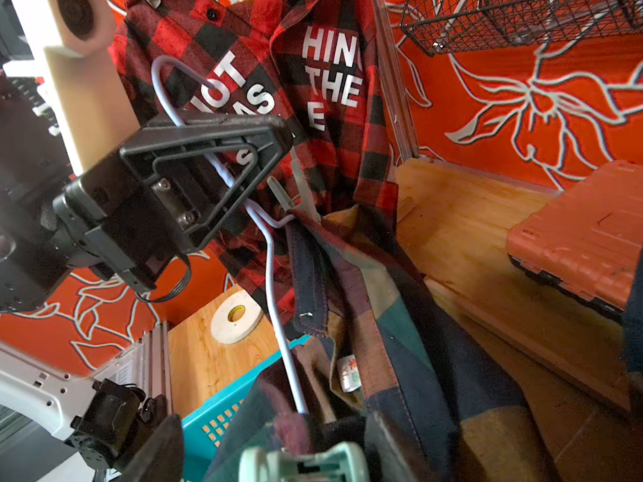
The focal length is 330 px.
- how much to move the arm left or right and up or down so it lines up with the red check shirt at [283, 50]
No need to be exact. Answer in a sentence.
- You'd go 0.00 meters right and 0.11 meters up.
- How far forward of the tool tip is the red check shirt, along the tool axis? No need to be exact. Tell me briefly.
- Around 0.42 meters to go.
